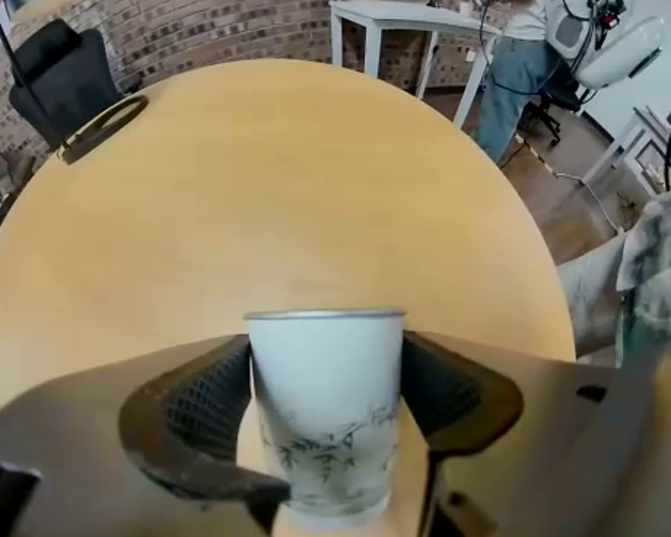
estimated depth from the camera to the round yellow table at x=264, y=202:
17.5 cm
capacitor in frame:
no
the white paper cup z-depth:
6.9 cm
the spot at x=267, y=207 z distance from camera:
17.2 cm
